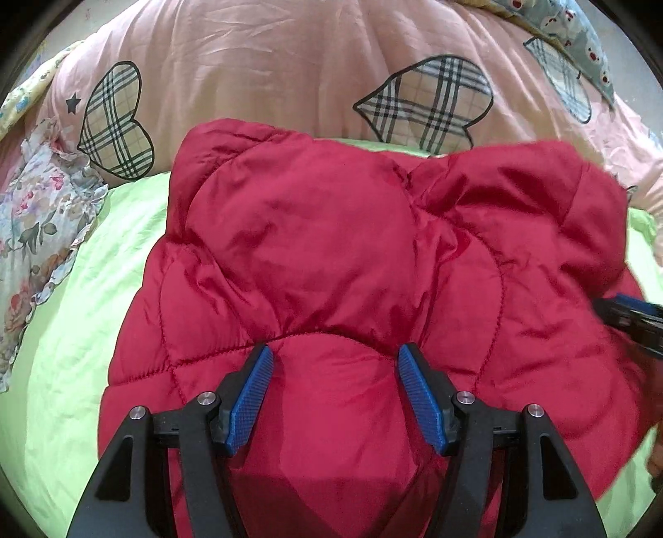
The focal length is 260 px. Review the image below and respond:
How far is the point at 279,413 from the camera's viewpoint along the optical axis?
4.01 inches

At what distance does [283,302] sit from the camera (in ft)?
0.410

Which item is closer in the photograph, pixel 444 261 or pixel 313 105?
pixel 444 261

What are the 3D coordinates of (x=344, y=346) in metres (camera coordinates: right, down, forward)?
(0.006, 0.034, 0.122)

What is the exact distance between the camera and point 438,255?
0.142 metres

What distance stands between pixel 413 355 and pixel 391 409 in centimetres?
2.7

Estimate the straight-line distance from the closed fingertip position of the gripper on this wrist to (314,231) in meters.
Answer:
0.058

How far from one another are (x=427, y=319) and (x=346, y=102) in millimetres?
280

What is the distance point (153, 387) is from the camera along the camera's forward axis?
0.098m

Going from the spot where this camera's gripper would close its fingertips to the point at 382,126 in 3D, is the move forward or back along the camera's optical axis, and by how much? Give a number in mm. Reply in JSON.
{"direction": "forward", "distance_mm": 157}

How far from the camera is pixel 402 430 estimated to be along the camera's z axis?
0.098 metres

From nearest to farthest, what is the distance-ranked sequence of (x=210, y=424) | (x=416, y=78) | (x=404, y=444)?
(x=210, y=424), (x=404, y=444), (x=416, y=78)

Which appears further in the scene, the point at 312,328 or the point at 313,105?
the point at 313,105

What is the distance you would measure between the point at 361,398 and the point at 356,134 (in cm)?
31.8

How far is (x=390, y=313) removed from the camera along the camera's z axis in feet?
0.413

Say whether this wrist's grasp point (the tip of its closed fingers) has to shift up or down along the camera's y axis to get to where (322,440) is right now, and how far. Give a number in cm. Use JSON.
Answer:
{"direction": "down", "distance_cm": 3.5}

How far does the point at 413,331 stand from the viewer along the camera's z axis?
13.1cm

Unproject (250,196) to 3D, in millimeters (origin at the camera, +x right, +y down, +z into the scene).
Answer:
(-45, -44, 135)

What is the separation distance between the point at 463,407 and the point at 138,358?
148 mm

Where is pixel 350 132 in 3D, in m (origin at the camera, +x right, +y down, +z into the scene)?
(0.025, -0.192, 0.308)

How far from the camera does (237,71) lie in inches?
8.25

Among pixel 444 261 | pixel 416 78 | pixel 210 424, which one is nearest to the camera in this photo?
pixel 210 424

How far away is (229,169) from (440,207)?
136mm

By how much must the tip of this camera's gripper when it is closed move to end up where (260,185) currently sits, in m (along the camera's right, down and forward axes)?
(-0.040, -0.086, 0.007)

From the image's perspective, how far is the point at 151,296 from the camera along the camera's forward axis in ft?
0.404

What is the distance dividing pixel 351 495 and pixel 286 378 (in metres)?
0.063

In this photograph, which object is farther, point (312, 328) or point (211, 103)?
point (211, 103)
